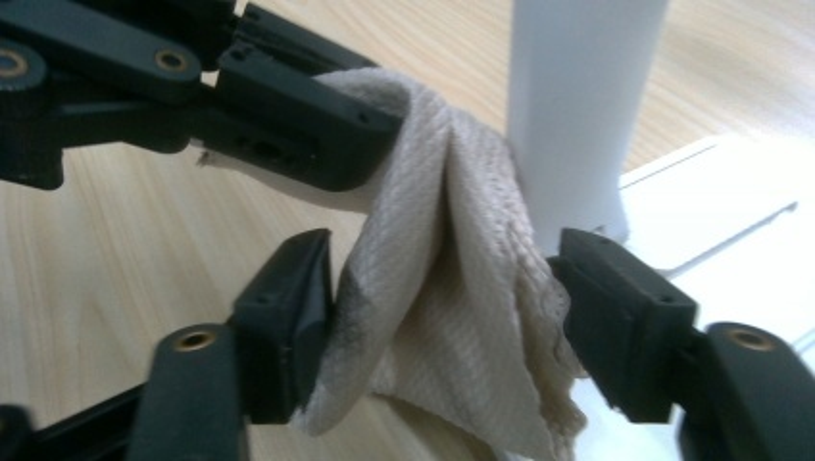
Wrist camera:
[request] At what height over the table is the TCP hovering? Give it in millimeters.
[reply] Around 52 millimetres.
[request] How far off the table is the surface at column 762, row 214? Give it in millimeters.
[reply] Around 21 millimetres.
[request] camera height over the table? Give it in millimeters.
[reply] Around 147 millimetres.
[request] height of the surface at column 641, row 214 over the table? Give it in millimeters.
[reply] Around 21 millimetres.
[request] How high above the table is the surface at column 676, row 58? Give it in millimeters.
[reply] Around 0 millimetres.
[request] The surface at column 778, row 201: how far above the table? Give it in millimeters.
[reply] Around 22 millimetres.
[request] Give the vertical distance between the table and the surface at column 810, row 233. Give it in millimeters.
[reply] Around 18 millimetres.
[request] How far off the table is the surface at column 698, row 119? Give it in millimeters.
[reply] Around 0 millimetres.
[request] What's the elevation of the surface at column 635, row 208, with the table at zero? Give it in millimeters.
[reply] Around 21 millimetres.
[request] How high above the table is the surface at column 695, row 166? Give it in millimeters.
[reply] Around 22 millimetres.
